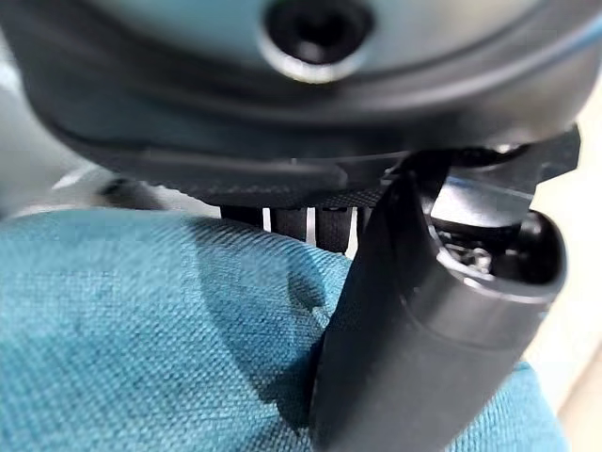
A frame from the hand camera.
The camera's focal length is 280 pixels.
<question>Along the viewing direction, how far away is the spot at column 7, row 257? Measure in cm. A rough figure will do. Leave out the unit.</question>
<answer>9</answer>
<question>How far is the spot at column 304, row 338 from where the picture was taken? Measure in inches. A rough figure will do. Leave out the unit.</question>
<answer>3</answer>
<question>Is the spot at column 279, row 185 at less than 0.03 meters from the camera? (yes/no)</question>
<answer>No.</answer>
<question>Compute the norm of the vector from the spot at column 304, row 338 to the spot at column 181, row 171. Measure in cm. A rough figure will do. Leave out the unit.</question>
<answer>5</answer>
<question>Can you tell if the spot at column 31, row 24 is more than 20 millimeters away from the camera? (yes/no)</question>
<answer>Yes.</answer>
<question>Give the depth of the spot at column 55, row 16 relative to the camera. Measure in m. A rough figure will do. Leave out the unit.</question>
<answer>0.04</answer>
